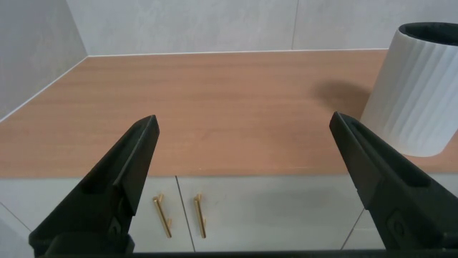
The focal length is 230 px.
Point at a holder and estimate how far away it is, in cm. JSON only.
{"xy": [423, 93], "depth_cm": 37.0}
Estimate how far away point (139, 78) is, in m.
0.743
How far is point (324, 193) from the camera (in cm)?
48.0
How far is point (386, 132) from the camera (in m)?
0.436
